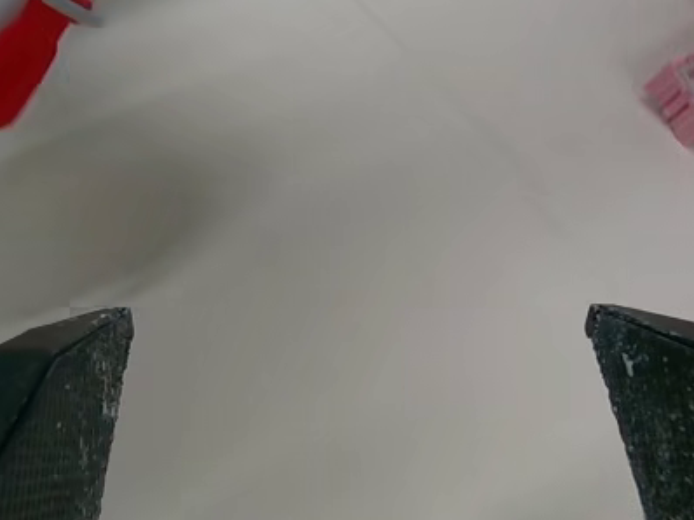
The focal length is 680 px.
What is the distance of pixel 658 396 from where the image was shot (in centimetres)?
8.7

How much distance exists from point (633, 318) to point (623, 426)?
16 mm

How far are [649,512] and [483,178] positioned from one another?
185 millimetres

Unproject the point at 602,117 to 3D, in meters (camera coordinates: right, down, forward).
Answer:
(0.105, -0.059, 0.290)

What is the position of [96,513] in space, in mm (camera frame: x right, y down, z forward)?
(-32, 33, 85)

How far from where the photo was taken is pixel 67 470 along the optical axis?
7.2 centimetres

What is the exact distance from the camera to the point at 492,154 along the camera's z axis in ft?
0.892

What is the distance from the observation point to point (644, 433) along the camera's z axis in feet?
0.296

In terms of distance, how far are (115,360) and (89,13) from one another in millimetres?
91

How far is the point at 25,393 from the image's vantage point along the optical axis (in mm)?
64

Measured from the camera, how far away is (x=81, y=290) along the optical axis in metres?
0.209

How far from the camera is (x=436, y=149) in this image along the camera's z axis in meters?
0.272

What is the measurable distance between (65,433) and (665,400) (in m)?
0.070

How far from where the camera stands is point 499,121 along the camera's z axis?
285mm

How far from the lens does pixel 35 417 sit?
64mm

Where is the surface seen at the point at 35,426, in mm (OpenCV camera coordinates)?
(-30, 16, 64)

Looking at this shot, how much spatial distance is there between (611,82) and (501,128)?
0.203ft
